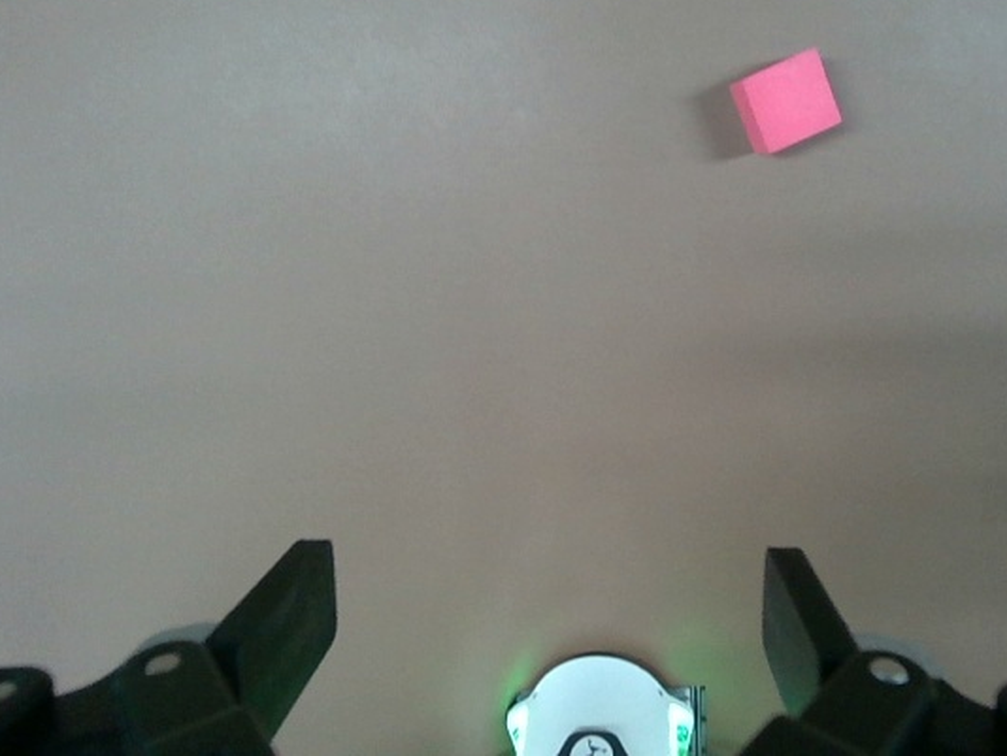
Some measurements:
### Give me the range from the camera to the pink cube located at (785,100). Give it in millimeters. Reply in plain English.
The pink cube located at (785,100) has a depth from the camera of 551 mm.

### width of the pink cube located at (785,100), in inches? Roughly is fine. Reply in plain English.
The pink cube located at (785,100) is roughly 3 in across.

